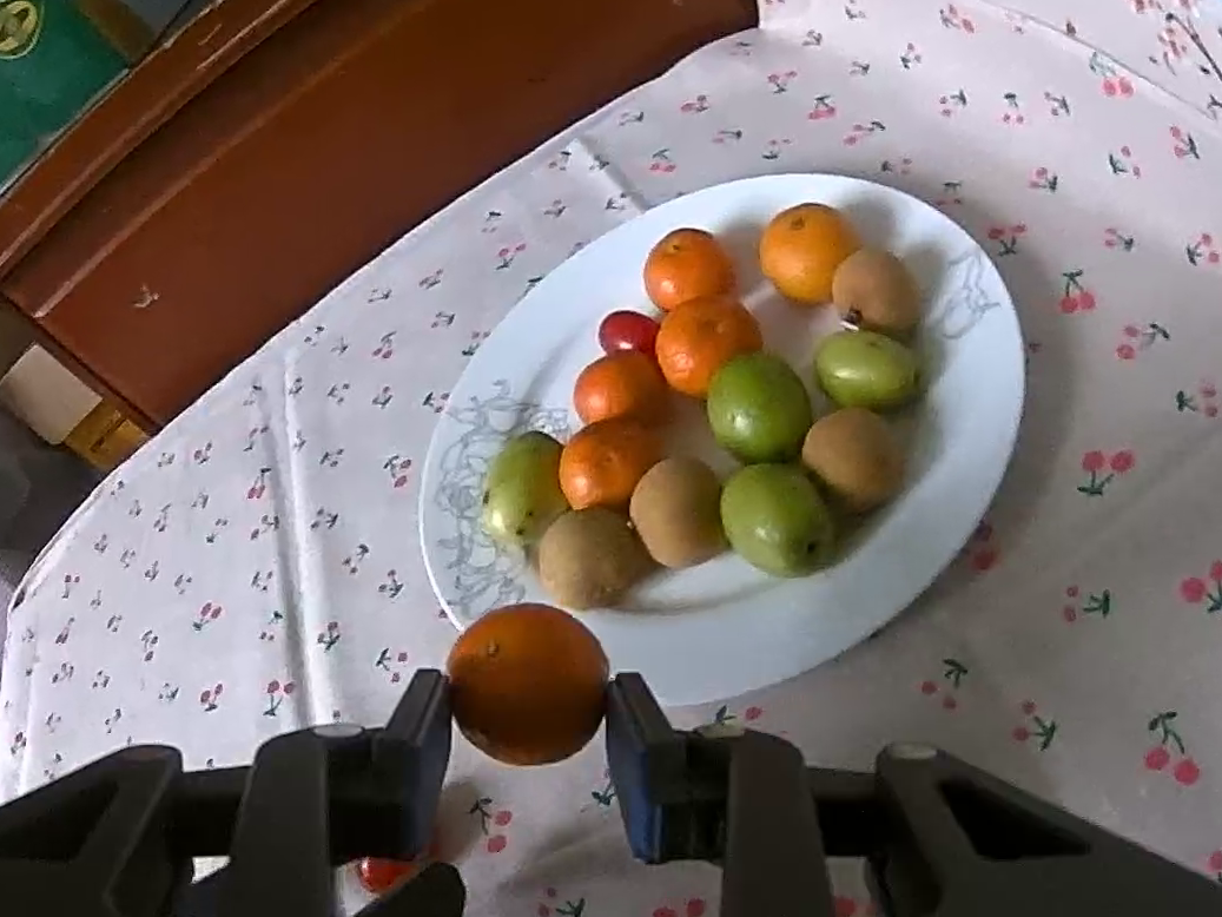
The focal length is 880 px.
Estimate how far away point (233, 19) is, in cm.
33.1
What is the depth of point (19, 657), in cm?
44.3
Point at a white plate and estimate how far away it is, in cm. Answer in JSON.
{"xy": [721, 627], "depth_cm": 22.3}
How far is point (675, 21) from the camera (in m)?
0.39
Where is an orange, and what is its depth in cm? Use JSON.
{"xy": [800, 249], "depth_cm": 25.6}
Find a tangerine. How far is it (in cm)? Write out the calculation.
Position in the image: (701, 334)
Edge pixels: (662, 374), (743, 305)
Size in pixels = sqrt((743 - 662)^2 + (374 - 305)^2) = 106 px
Physical size ≈ 3.3 cm
Distance = focal length * physical size / size in pixels = 880 * 3.3 / 106 = 27.4 cm
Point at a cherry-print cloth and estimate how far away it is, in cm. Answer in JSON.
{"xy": [1206, 627], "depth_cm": 15.6}
